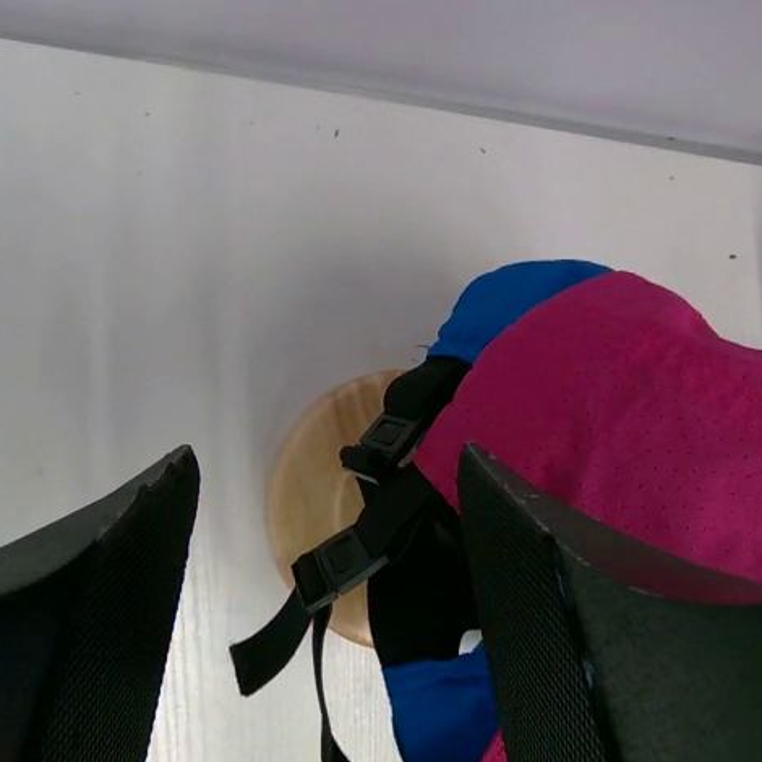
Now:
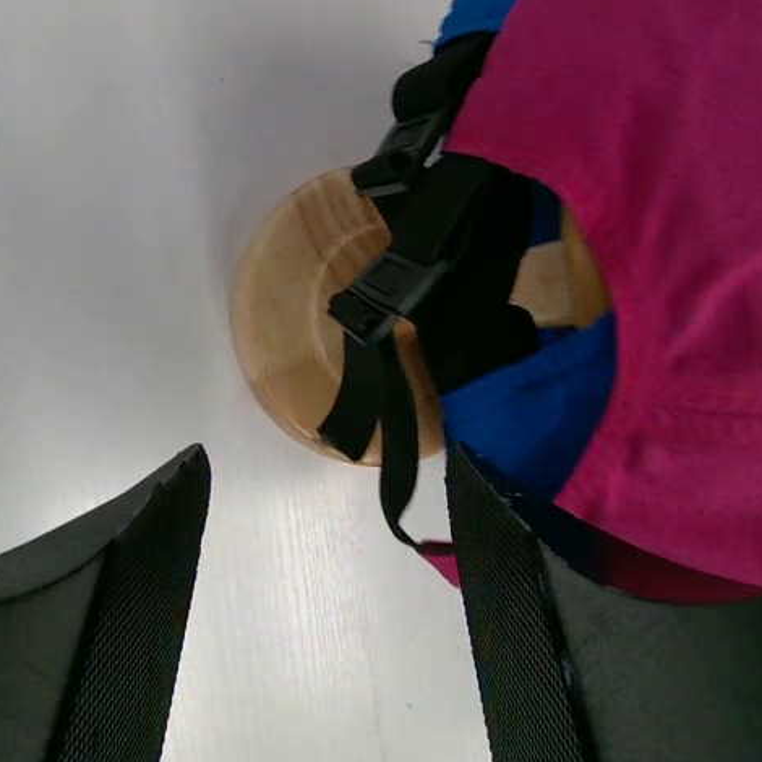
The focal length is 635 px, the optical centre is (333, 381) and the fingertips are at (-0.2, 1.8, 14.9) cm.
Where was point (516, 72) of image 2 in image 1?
[470, 414]
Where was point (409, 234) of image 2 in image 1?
[368, 522]
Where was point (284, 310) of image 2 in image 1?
[311, 498]
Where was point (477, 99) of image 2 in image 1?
[441, 426]
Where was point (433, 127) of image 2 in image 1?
[408, 435]
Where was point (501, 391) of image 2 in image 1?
[428, 677]
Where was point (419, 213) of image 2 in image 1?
[379, 508]
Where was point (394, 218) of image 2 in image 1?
[368, 501]
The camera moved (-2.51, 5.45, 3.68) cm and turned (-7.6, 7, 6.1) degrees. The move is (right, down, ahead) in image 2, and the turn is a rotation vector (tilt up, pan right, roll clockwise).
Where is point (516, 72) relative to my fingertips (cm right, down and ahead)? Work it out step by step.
In image 1: (470, 414)
Lens distortion: small
With the camera's turn undone = (470, 414) rotated by (7.6, -7, -6.1) degrees = (389, 319)
Parallax in y = 319 − 72 = 247 px
Pixels from centre = 319 − 381 = -62 px
Depth = (focal length × move down − pixels from centre × move ahead) ÷ parallax = (635 × 5.45 − (-62) × 3.68) ÷ 247 = (3460.75 − (-228.16)) ÷ 247 = 3688.91 ÷ 247 = 14.9 cm
Right of the camera = (x − centre x) × depth ÷ focal length = (516 − 333) × 14.9 ÷ 635 = 4.3 cm
Down from the camera = (y − centre y) × depth ÷ focal length = (72 − 381) × 14.9 ÷ 635 = -7.3 cm
Offset = (right, down, depth) − fingertips = (4.3, -7.3, 14.9) − (-0.2, 1.8, 14.9) = (4.5, -9.1, 0.0) cm
Between the fingers? no
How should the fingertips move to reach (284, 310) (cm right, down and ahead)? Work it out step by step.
In image 1: (311, 498)
Lens distortion: small
With the camera's turn undone = (311, 498) rotated by (7.6, -7, -6.1) degrees = (242, 419)
Parallax in y = 419 − 310 = 109 px
Pixels from centre = 419 − 381 = 38 px
Depth = (focal length × move down − pixels from centre × move ahead) ÷ parallax = (635 × 5.45 − 38 × 3.68) ÷ 109 = (3460.75 − 139.84) ÷ 109 = 3320.91 ÷ 109 = 30.5 cm
Right of the camera = (x − centre x) × depth ÷ focal length = (284 − 333) × 30.5 ÷ 635 = -2.4 cm
Down from the camera = (y − centre y) × depth ÷ focal length = (310 − 381) × 30.5 ÷ 635 = -3.4 cm
Offset = (right, down, depth) − fingertips = (-2.4, -3.4, 30.5) − (-0.2, 1.8, 14.9) = (-2.2, -5.2, 15.6) cm
Between the fingers? no
